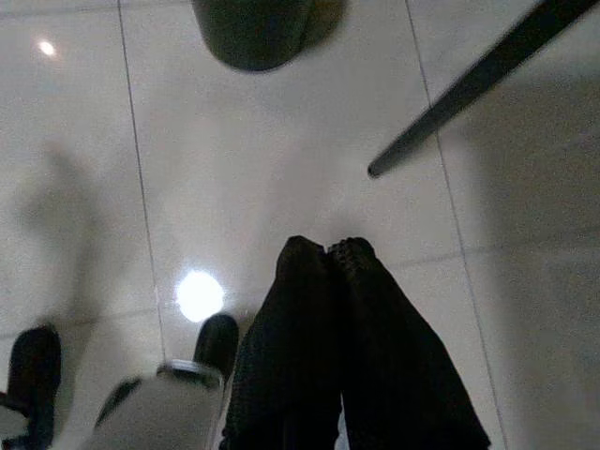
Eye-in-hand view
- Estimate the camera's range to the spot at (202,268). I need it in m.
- The camera is 0.640 m from the spot at (202,268).
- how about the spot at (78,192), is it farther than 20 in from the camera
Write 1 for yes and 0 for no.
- 1
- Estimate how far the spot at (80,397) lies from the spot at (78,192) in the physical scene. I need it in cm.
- That's roughly 33.0 cm.
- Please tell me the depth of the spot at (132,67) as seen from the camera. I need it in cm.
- Roughly 66.7 cm from the viewpoint.
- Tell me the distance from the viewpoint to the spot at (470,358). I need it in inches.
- That's 26.4 in.
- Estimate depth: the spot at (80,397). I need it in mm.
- Approximately 595 mm.
